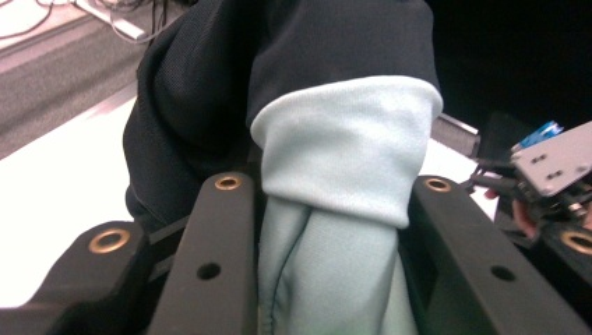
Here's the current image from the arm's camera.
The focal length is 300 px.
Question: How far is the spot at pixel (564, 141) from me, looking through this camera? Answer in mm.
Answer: Its depth is about 300 millimetres.

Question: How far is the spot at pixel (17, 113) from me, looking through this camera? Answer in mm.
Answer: Its depth is about 1255 millimetres.

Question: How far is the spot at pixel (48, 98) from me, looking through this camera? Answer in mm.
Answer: Its depth is about 1329 millimetres.

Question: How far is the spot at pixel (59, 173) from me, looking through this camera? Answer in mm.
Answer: Its depth is about 404 millimetres.

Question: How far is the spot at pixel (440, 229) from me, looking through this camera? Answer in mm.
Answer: Its depth is about 65 millimetres.

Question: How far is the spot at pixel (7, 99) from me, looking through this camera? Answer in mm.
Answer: Its depth is about 1285 millimetres.

